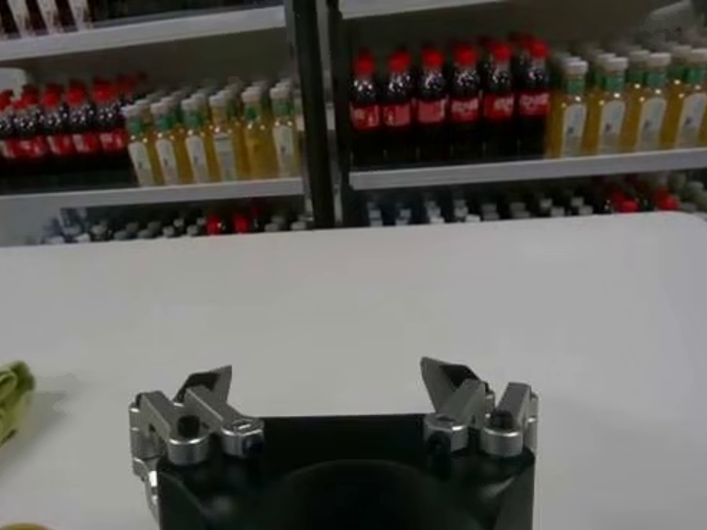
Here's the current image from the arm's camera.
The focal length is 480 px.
<question>i need the depth for the spot at pixel x=356, y=42</question>
<answer>48.8 inches.</answer>
<question>Do you think the spot at pixel x=215, y=229 or the spot at pixel x=352, y=386 is closer to the camera?</question>
<answer>The spot at pixel x=352, y=386.</answer>
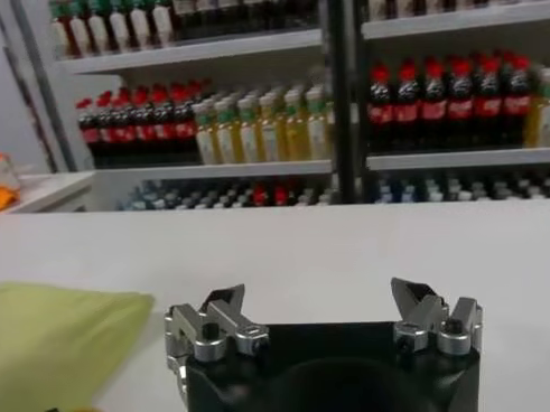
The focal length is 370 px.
<question>i need the depth for the spot at pixel x=3, y=227</question>
<answer>29.6 inches.</answer>
<question>Do you think the spot at pixel x=126, y=115 or the spot at pixel x=345, y=209 is closer to the camera?</question>
<answer>The spot at pixel x=345, y=209.</answer>
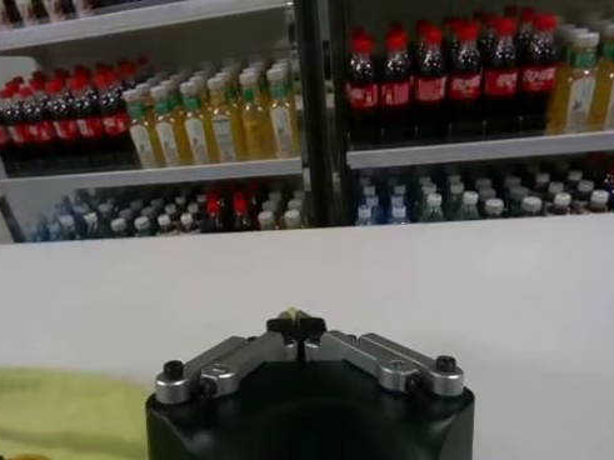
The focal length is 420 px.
<question>i need the depth for the spot at pixel x=33, y=273</question>
<answer>18.9 inches.</answer>
<question>Do you think the spot at pixel x=134, y=209 or the spot at pixel x=30, y=28 is closer to the camera?</question>
<answer>The spot at pixel x=30, y=28.</answer>
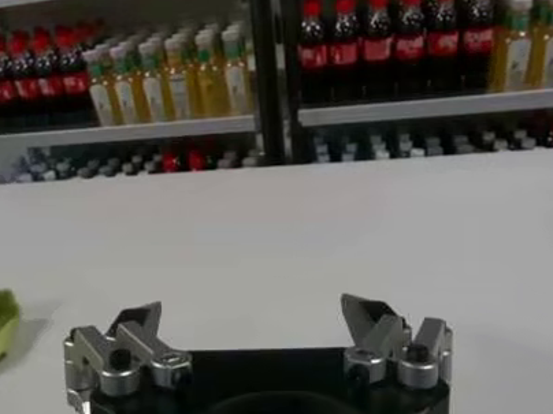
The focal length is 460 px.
<question>i need the depth for the spot at pixel x=69, y=38</question>
<answer>44.3 inches.</answer>
<question>Do you think the spot at pixel x=132, y=14 or the spot at pixel x=244, y=122 is closer to the camera?</question>
<answer>The spot at pixel x=244, y=122.</answer>
